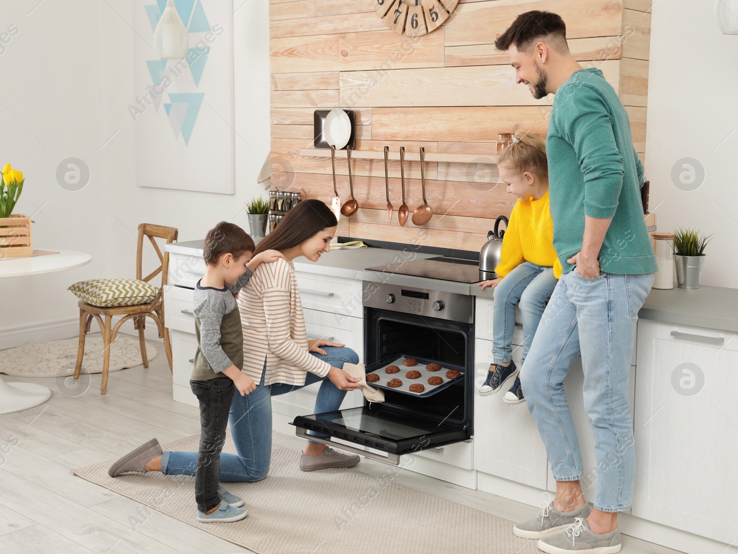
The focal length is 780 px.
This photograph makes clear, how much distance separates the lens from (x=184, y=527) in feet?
8.26

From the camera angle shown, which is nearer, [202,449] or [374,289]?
[202,449]

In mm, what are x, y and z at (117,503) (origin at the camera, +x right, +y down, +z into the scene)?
(-860, 775, 2693)

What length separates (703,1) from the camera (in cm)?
265

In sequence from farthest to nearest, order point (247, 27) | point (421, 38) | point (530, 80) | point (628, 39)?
1. point (247, 27)
2. point (421, 38)
3. point (628, 39)
4. point (530, 80)

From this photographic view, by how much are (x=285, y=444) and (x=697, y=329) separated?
1753mm

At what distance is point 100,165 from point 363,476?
3.23m

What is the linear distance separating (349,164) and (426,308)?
3.38ft

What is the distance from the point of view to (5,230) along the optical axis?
3.69 meters

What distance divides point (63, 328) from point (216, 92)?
1966 mm

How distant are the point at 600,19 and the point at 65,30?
356 cm

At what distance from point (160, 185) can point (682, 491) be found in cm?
355

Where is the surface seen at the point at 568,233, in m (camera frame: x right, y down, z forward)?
(0.57, -0.12, 2.25)

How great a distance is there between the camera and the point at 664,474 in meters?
2.35

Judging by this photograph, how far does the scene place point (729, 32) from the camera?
2.46m

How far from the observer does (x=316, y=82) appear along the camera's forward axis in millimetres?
3725

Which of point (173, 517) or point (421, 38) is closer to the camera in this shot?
point (173, 517)

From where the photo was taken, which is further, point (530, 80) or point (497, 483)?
point (497, 483)

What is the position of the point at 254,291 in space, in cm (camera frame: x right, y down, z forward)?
(-39, 5, 265)

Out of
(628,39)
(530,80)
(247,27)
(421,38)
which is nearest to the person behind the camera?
(530,80)

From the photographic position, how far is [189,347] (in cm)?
373

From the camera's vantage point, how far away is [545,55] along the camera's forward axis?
7.28 ft

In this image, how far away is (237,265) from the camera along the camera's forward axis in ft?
7.89
